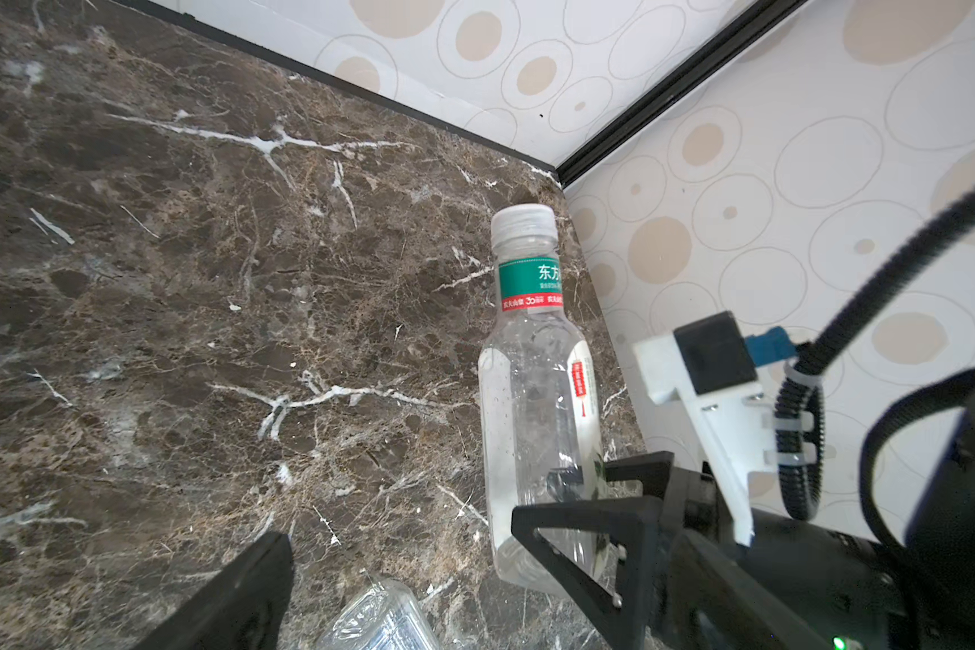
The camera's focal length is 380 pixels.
- How far should the jaws open to grab the green-and-white label? Tell me briefly.
- Roughly 3.6 cm.
- Give me the depth of the green-and-white label. Answer in a sentence.
- The depth is 21.9 cm.
